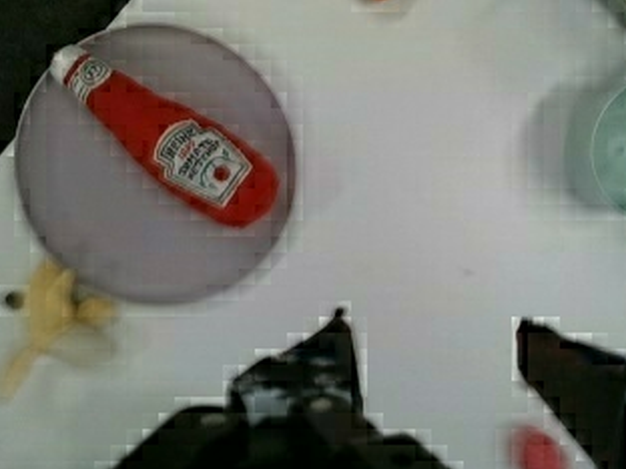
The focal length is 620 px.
The bottle at (171, 155) is how far from the camera? A rough figure will do. Answer: Around 48 centimeters.
What's the distance to the plate at (117, 245) from the camera position? A rough figure will do. Answer: I'd estimate 53 centimeters.
If you stretched a string from the plate at (117, 245) straight to the bottle at (171, 155), how long would it be? A rough figure will do. Answer: Straight line: 10 centimeters.
